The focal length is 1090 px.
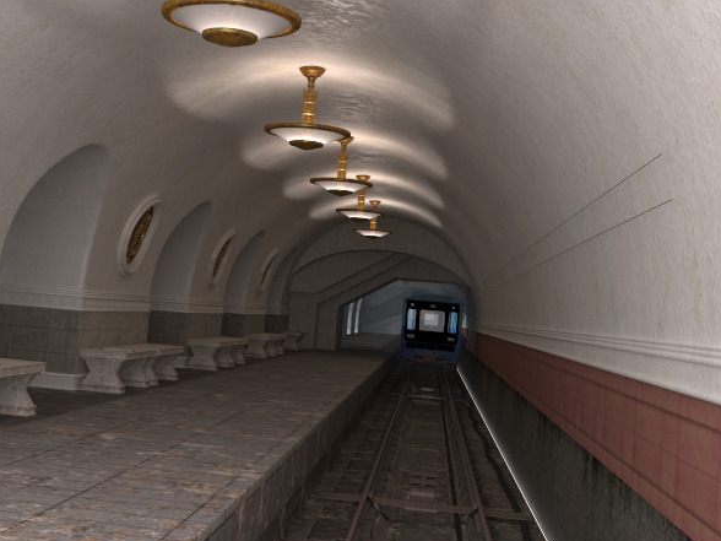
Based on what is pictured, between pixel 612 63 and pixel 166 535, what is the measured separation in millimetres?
3474

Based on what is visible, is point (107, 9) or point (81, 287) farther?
point (81, 287)

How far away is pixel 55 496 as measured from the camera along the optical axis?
254 inches

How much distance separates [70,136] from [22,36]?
2.48 m

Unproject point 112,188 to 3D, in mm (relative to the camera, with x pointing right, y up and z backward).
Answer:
(-3037, 1002, -13092)

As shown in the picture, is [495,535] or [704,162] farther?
[495,535]

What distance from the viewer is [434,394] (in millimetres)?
34957

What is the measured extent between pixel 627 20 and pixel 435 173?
12788 millimetres

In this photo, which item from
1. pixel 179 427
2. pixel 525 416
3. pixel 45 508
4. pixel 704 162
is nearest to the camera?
pixel 704 162

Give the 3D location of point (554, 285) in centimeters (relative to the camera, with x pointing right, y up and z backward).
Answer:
(201, -15, -1156)

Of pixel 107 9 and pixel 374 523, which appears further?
pixel 374 523

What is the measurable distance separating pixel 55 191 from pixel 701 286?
30.6 feet

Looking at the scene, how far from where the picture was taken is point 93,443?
28.9 ft

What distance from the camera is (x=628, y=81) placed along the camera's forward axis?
5.85m

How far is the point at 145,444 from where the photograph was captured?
29.6 ft

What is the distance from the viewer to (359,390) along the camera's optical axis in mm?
19338

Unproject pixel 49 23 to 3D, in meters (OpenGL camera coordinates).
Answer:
(-2.54, 2.01, -8.65)

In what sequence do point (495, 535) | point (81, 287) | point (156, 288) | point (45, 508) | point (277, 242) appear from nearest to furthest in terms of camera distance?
1. point (45, 508)
2. point (495, 535)
3. point (81, 287)
4. point (156, 288)
5. point (277, 242)

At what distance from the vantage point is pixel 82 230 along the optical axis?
13.2m

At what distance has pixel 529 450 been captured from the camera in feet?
48.6

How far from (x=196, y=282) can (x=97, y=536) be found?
14315mm

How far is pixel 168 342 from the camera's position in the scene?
19.2m

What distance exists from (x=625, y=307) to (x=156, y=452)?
380 cm
